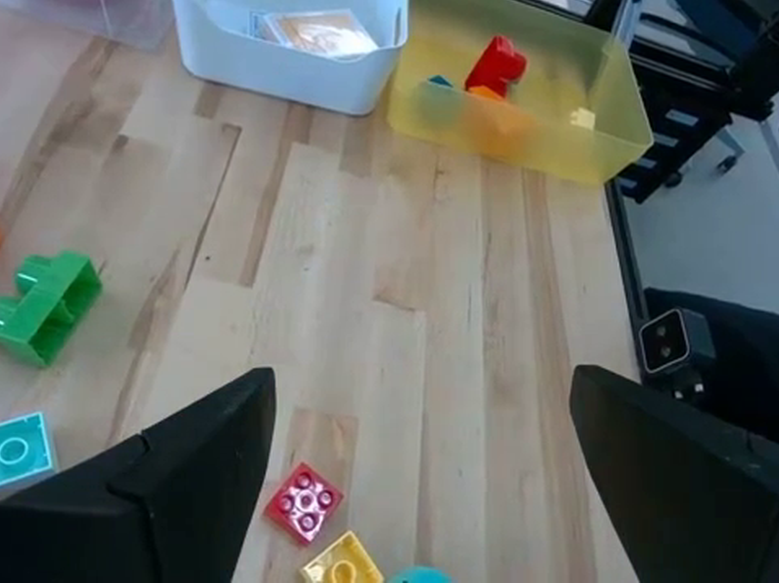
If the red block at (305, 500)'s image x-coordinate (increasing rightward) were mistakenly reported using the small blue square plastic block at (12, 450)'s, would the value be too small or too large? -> too small
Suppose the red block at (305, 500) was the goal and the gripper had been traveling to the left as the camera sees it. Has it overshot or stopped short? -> stopped short
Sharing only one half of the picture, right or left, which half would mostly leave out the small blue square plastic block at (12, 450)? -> right
